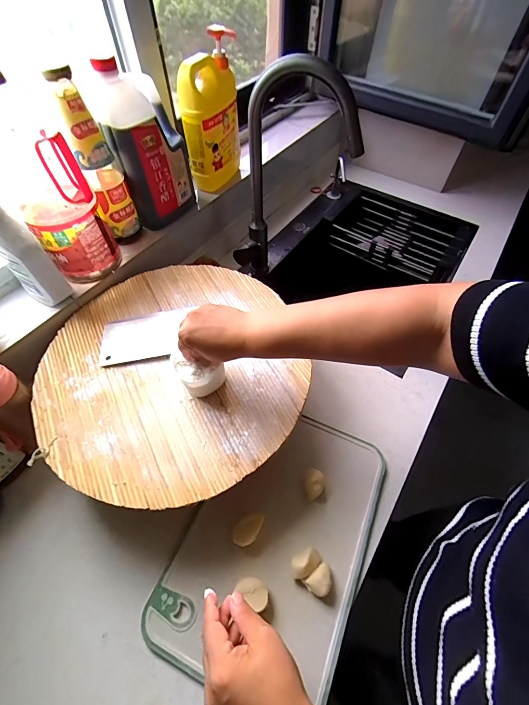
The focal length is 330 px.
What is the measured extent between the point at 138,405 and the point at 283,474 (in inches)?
10.25

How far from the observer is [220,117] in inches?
27.67

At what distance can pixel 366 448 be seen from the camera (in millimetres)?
582

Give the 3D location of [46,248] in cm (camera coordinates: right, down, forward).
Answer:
(-35.8, -17.2, 54.4)

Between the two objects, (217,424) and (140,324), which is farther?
(140,324)

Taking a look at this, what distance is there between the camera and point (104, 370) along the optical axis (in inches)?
21.10

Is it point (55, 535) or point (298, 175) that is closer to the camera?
point (55, 535)

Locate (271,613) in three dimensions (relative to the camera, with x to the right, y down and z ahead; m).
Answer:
(0.009, 0.359, 0.455)

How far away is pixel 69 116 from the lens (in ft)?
1.618

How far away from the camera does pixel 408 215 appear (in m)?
1.067

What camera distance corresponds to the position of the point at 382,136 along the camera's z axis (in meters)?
1.079

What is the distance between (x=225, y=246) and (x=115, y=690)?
88.5 centimetres

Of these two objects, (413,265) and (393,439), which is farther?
(413,265)

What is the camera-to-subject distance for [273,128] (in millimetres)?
1082

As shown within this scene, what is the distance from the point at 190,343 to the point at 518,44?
142.5 centimetres

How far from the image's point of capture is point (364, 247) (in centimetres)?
104.6

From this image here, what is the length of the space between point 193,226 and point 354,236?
0.543 metres

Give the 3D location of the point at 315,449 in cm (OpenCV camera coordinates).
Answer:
(9.0, 17.1, 57.8)

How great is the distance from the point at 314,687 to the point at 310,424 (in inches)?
13.48

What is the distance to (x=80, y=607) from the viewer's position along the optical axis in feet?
1.567

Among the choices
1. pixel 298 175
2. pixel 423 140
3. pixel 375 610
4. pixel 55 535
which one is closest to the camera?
pixel 55 535

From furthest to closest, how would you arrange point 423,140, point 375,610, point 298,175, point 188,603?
point 298,175, point 423,140, point 375,610, point 188,603
